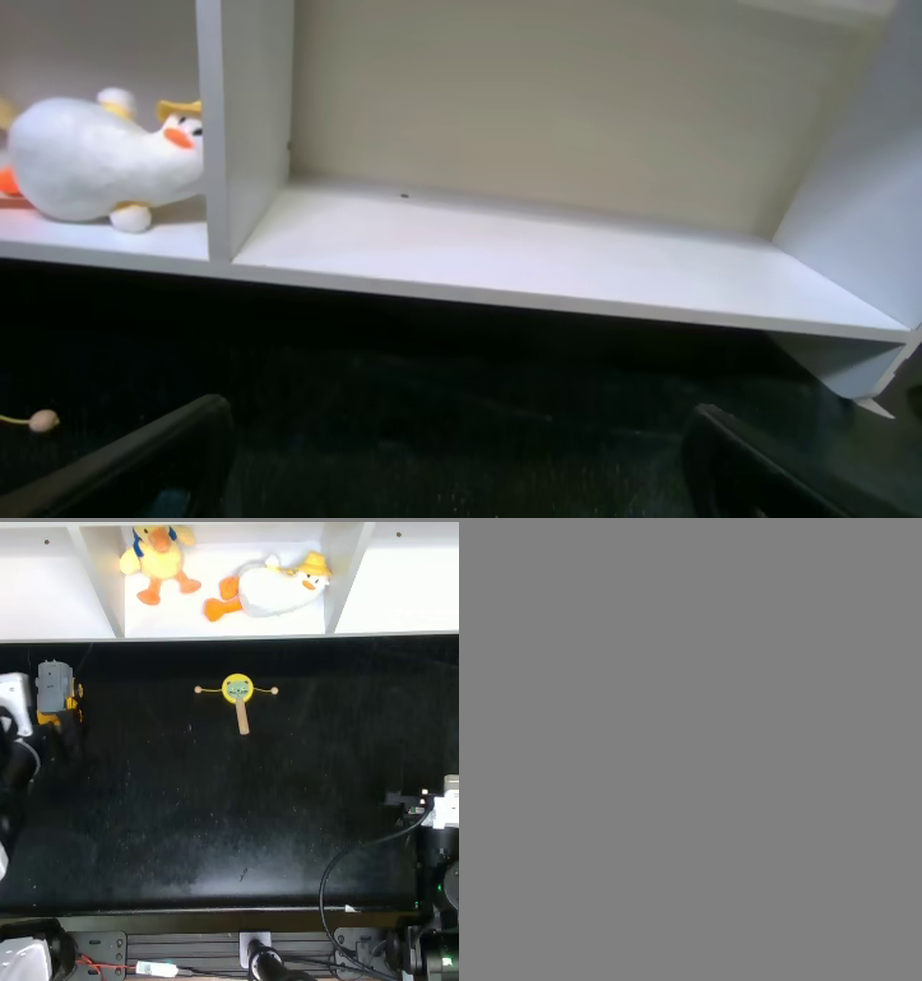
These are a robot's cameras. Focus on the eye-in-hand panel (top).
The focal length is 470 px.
[request] Moving forward 10 centimetres along where it's aimed, does the hand stay short of the white goose at (93, 155)?
[reply] yes
[request] The gripper needs to line up with the white goose at (93, 155); what side-to-side move does that take?
[reply] From here, 21.8 centimetres left.
